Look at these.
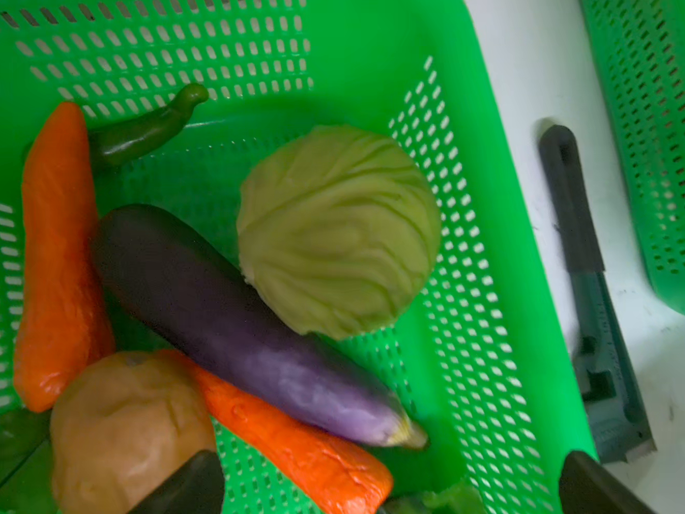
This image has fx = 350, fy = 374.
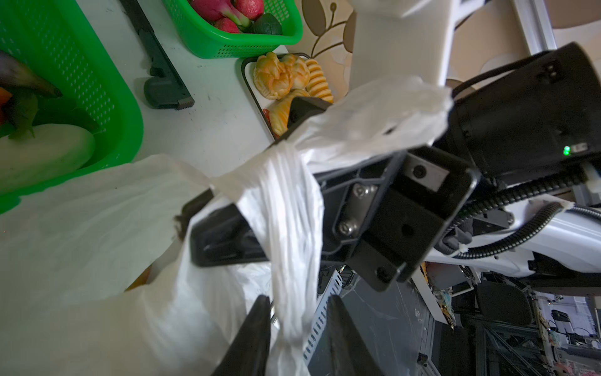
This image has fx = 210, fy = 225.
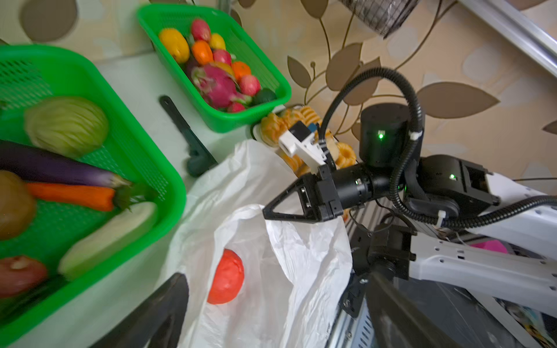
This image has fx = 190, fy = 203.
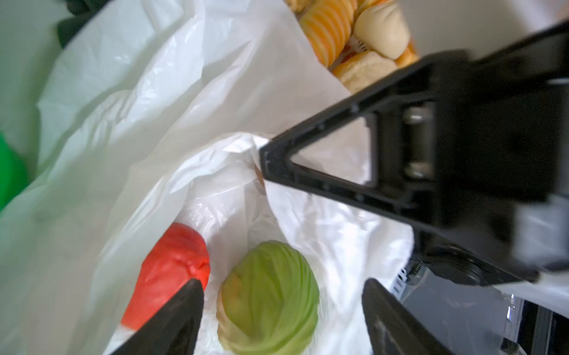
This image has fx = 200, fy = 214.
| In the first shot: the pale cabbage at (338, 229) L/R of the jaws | left |
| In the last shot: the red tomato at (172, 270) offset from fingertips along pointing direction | 40 mm |
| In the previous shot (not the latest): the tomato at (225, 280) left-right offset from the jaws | 74 mm left |
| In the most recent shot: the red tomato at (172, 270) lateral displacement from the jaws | 80 mm left |
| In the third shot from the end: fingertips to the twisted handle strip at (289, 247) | 42 mm |
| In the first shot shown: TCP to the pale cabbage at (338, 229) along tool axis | 70 mm |
